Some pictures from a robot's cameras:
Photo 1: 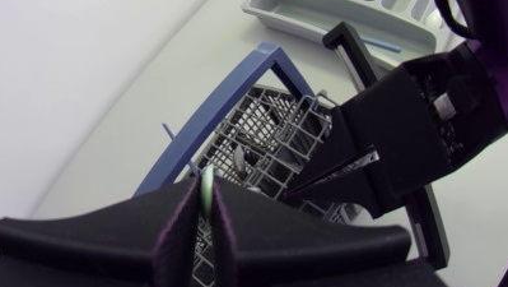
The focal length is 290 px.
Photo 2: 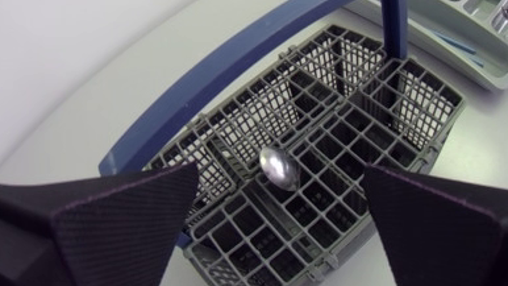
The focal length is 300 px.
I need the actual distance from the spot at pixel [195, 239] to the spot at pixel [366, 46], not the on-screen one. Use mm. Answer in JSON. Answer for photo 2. {"value_mm": 210}
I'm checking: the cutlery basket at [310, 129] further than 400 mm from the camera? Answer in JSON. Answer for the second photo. {"value": false}
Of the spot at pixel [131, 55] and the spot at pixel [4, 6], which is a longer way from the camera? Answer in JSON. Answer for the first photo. {"value": "spot at pixel [131, 55]"}
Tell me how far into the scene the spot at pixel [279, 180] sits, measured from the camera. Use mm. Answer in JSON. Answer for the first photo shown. {"value_mm": 242}
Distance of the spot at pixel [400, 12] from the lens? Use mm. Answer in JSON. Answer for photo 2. {"value_mm": 171}
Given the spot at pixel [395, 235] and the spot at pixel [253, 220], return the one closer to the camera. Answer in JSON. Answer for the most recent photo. {"value": "spot at pixel [395, 235]"}
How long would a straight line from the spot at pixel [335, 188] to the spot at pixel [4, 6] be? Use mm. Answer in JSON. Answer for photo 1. {"value_mm": 652}
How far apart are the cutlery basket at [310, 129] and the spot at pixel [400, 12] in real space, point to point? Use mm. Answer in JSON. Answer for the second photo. {"value_mm": 104}
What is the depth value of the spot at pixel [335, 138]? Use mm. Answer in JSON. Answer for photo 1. {"value_mm": 165}
